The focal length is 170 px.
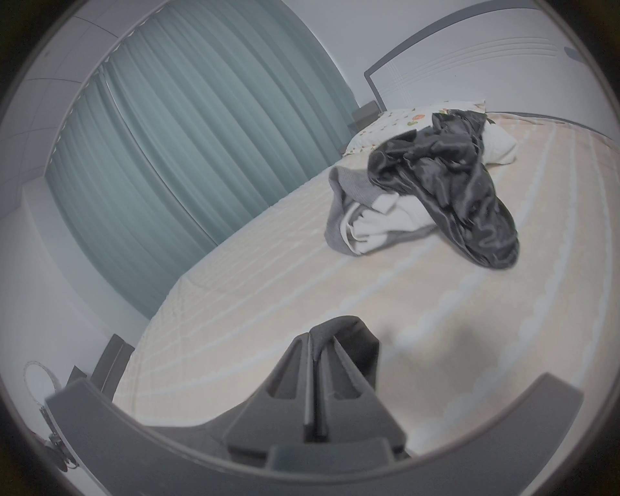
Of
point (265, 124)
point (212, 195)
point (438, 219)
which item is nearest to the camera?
point (438, 219)

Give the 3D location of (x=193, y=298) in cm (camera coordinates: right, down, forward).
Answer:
(-44.5, 19.2, 54.5)

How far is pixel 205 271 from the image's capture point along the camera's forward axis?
757mm

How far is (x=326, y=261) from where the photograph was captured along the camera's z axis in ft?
0.959

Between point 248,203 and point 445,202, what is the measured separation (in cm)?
138.1

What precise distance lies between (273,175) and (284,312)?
1249mm

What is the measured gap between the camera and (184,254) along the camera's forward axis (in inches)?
53.73

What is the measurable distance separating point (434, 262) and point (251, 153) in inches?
53.97

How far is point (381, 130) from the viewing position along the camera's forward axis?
24.76 inches

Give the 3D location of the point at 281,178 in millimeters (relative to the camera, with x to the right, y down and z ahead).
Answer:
(-229, -563, 1290)

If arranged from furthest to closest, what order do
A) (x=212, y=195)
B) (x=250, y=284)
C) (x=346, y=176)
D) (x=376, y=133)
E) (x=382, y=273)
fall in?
(x=212, y=195)
(x=376, y=133)
(x=250, y=284)
(x=346, y=176)
(x=382, y=273)

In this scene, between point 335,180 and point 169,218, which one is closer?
point 335,180

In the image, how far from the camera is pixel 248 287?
14.76 inches

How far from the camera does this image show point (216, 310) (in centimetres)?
37.7

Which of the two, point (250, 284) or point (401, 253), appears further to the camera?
point (250, 284)

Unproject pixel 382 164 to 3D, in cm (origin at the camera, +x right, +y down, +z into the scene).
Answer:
(10.1, -11.6, 20.6)

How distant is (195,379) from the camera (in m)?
0.220

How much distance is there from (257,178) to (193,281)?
35.44 inches

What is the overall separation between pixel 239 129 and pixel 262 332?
1.390m

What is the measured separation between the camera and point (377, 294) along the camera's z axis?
0.622 ft

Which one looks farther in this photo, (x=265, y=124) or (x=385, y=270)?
(x=265, y=124)

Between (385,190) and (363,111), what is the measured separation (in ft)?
4.454

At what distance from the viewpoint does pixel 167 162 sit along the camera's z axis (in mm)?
1001
